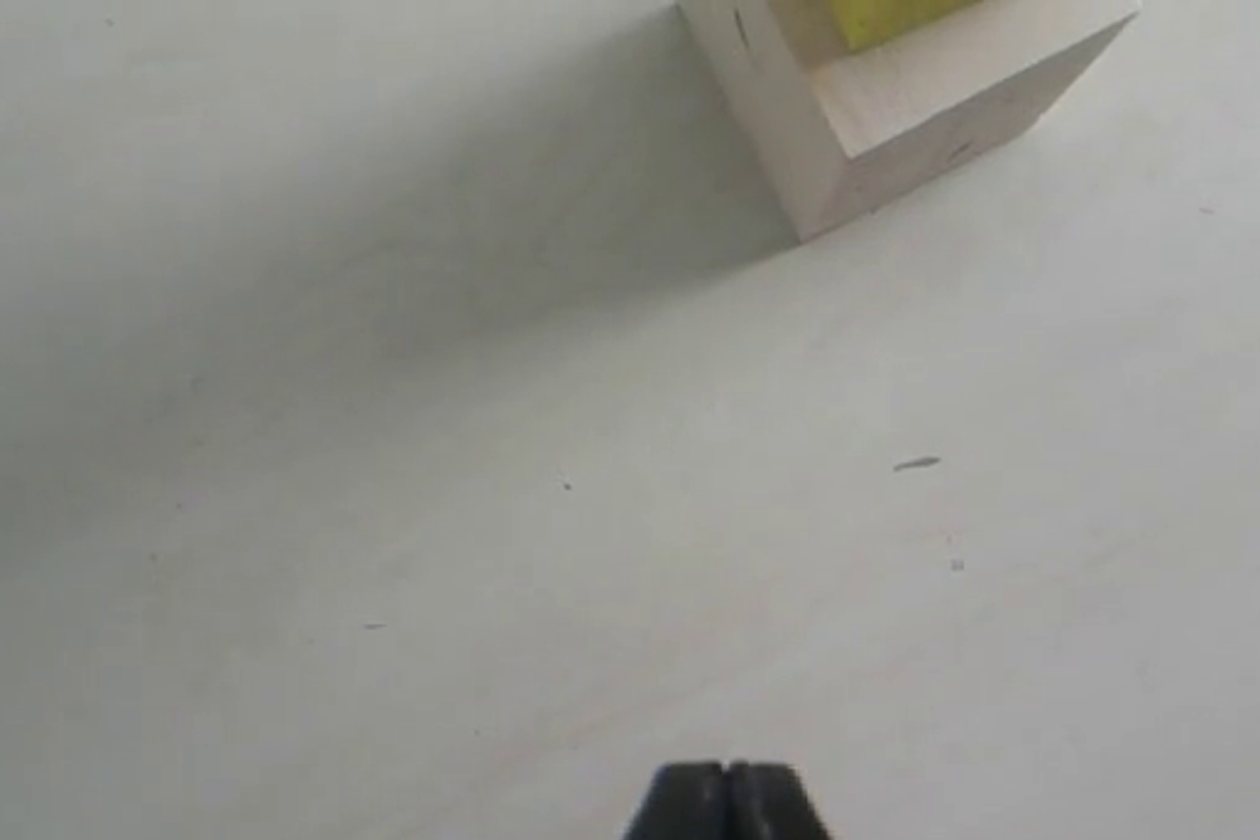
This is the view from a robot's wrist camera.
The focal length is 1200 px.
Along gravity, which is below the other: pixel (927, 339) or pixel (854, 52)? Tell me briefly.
It's pixel (927, 339).

